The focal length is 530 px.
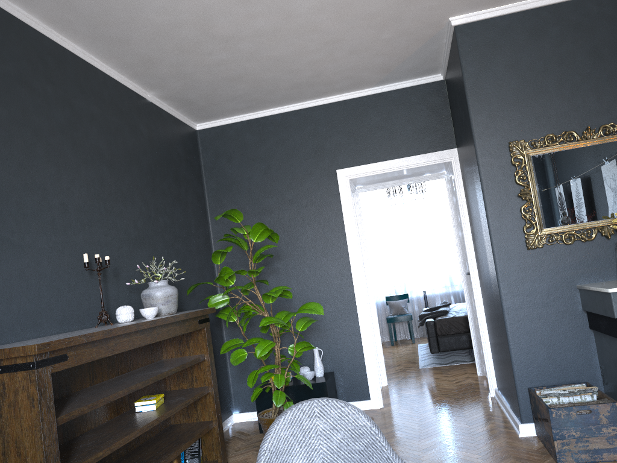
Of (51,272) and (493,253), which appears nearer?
(51,272)

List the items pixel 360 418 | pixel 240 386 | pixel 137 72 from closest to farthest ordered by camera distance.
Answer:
pixel 360 418
pixel 137 72
pixel 240 386

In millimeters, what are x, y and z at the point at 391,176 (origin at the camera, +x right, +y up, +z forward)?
(890, 672, 5697)

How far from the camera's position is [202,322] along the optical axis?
378 cm

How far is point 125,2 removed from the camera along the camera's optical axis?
10.1ft

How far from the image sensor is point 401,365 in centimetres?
701

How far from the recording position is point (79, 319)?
3.11 m

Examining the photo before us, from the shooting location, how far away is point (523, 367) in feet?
12.1

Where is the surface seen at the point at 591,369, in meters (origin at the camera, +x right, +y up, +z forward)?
(1.92, -0.88, 3.62)

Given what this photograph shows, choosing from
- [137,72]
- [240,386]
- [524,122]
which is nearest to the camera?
[524,122]

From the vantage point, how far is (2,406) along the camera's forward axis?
2134 millimetres

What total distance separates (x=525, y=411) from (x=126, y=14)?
12.0 ft

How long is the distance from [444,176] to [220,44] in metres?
3.08

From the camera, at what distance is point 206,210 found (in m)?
5.40

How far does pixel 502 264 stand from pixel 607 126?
45.8 inches

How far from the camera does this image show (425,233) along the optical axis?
9403 mm

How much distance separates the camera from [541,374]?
3677mm

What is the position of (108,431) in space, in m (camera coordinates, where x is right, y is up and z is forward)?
(-1.08, -1.03, 2.89)

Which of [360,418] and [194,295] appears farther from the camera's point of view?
[194,295]

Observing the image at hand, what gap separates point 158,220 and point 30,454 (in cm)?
243

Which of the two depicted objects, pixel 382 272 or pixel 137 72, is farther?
pixel 382 272

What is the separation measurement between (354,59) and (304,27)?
0.80 m

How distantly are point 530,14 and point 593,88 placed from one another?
0.69 m
